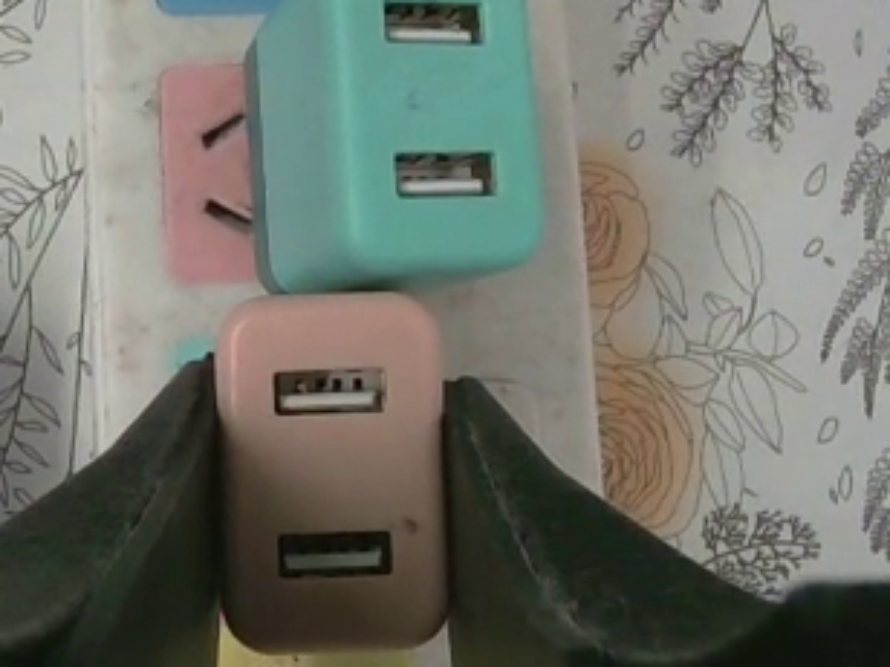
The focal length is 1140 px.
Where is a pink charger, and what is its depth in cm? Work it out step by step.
Pixel: (333, 466)
Edge pixels: (325, 295), (337, 647)
Size in pixels = √((337 − 325)² + (647 − 295)²) = 352 px
Real size ≈ 3.9 cm
Depth = focal length × real size ÷ size in pixels = 1140 × 3.9 ÷ 352 = 12.6 cm
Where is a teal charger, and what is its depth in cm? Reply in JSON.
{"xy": [397, 114], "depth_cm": 13.0}
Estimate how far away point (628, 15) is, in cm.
21.8
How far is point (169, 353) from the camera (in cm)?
17.0
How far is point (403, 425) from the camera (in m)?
0.128
